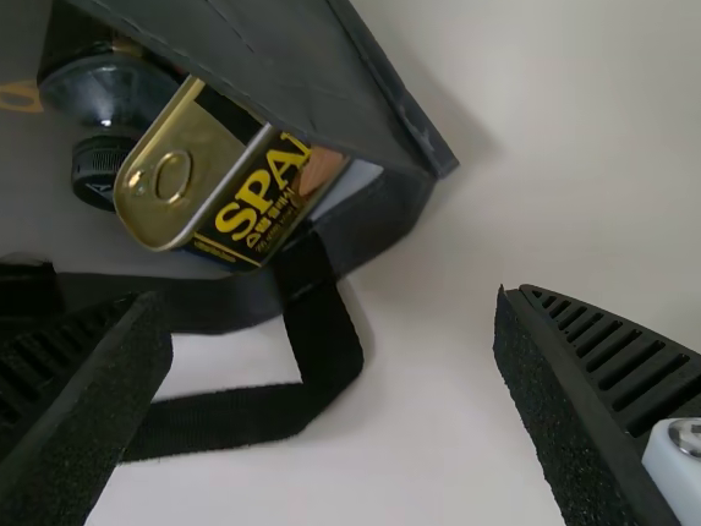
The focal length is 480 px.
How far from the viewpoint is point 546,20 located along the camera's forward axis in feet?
0.65

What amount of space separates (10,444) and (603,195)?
0.591ft

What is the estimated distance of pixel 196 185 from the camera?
181 mm

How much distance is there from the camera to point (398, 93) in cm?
17.7

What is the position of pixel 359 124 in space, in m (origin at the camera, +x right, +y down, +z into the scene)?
(0.003, -0.044, 0.152)

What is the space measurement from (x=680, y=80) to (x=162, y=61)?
0.687 ft

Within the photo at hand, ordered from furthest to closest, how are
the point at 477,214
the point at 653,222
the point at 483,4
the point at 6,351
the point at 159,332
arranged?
the point at 483,4, the point at 477,214, the point at 653,222, the point at 159,332, the point at 6,351

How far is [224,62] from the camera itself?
11.4 centimetres

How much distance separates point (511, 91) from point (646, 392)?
15.4 centimetres

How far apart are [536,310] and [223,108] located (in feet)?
0.47

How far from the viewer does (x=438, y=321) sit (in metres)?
0.18

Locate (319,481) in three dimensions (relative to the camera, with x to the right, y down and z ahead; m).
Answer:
(-0.012, 0.083, 0.180)

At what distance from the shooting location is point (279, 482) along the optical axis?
0.610 feet

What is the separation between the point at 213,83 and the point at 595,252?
0.444 feet

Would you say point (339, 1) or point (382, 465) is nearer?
point (382, 465)

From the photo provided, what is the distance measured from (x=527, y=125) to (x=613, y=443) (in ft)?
0.50

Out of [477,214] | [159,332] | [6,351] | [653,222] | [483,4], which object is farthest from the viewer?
[483,4]

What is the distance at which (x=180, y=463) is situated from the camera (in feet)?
0.67

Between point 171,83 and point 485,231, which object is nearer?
point 485,231

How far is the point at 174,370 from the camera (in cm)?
22.0

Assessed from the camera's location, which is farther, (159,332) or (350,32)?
(350,32)

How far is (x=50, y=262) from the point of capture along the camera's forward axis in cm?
18.4

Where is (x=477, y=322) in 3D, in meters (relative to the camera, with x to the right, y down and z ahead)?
(0.047, 0.022, 0.175)
